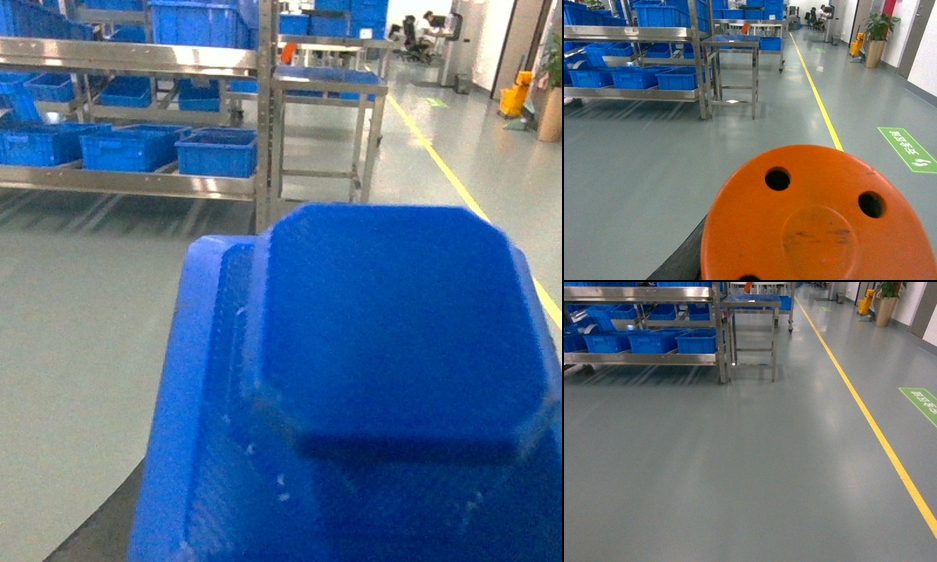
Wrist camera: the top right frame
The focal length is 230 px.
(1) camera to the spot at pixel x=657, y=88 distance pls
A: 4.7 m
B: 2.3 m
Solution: B
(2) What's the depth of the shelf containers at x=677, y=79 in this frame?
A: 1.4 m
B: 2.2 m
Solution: B
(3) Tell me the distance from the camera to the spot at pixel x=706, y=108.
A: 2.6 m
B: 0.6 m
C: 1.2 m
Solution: A
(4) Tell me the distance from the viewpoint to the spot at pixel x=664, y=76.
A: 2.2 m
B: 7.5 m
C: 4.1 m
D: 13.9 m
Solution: A
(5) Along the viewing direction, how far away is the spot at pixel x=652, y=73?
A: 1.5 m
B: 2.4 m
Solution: B
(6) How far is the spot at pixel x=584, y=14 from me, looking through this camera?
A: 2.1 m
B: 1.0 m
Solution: A
